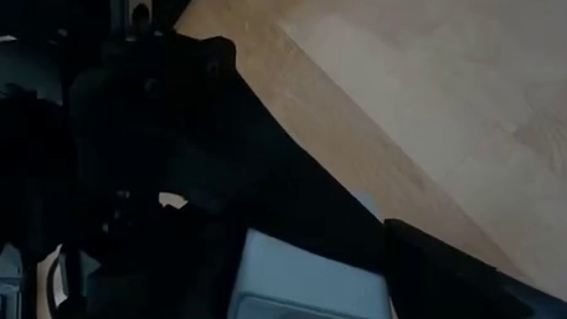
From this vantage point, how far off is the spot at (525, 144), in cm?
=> 19.6 centimeters.
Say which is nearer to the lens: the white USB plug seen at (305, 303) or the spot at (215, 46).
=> The white USB plug seen at (305, 303).
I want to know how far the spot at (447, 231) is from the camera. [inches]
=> 8.1 inches.
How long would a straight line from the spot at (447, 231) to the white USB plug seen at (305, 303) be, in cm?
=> 15.0 centimeters.
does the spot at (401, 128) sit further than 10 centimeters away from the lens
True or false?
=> True.
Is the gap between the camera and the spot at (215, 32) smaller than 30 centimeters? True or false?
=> False.
